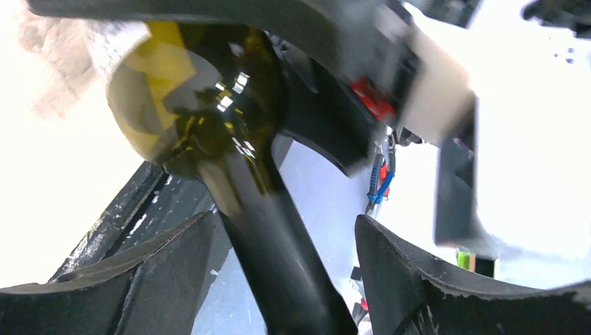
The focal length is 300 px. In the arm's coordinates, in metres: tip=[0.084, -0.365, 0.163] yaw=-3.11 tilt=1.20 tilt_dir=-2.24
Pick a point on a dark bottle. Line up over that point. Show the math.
Dark bottle: pixel (198, 97)
Spot straight below the gripper: (114, 194)
Gap right in the image ≈ -0.049 m (measured in the arm's xy plane; from this camera angle, the point appears right of the landing spot)
Gap up in the image ≈ 0.052 m
Image right, in the arm's axes = (cos(yaw), sin(yaw)) = (cos(-3.11), sin(-3.11)) = (-1.000, -0.032)
Image up, in the arm's axes = (-sin(yaw), cos(yaw)) = (0.032, -1.000)
Move = gap right × image right + gap up × image up = -0.049 × (-1.000, -0.032) + 0.052 × (0.032, -1.000) = (0.051, -0.050) m
Goal = tip + move = (0.084, -0.365) + (0.051, -0.050) = (0.135, -0.415) m
Length of the move = √(0.051² + (-0.050)²) = 0.071 m
Lined up before the move (within 0.02 m)? 0.071 ≥ 0.02, so no
